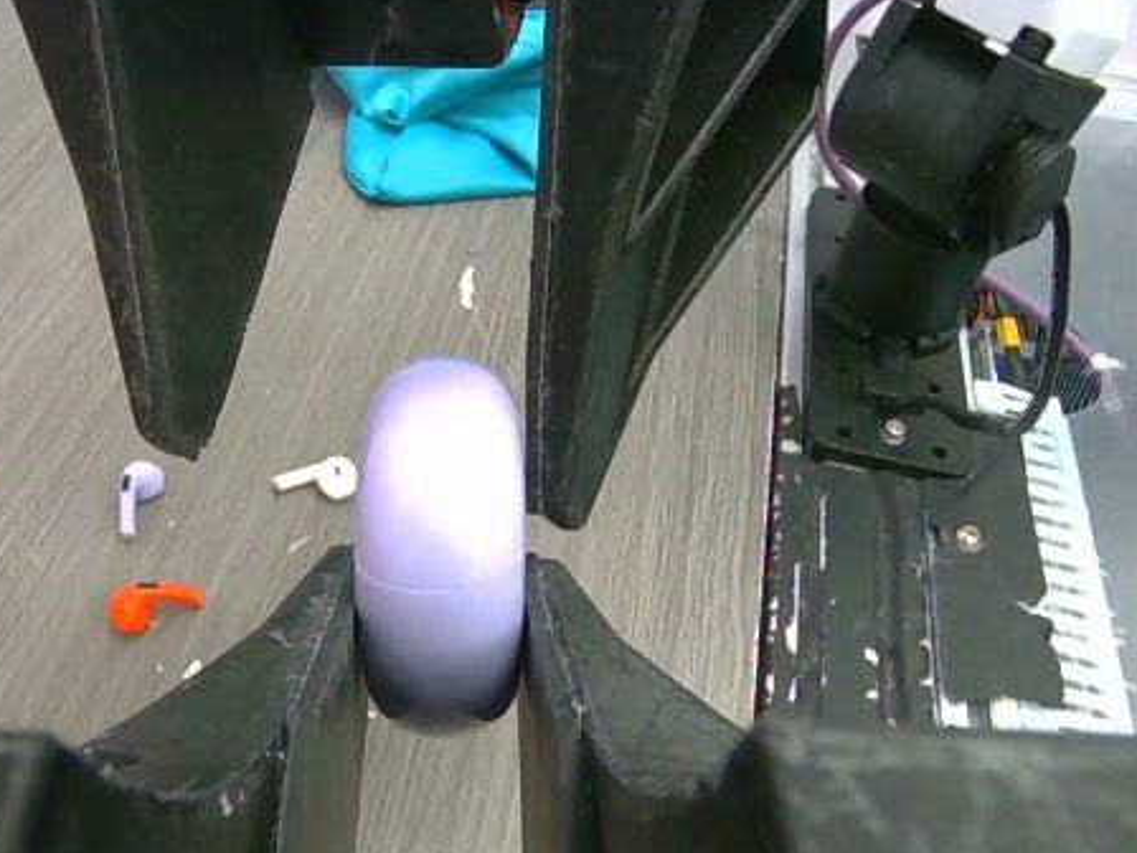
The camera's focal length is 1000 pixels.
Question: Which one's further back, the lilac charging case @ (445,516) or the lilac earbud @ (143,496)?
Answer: The lilac earbud

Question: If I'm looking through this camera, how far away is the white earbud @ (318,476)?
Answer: 39.6 cm

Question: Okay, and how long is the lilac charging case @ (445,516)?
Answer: 4.5 cm

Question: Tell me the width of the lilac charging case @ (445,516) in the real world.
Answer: 2.0 cm

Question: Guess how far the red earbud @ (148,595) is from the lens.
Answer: 35.2 cm

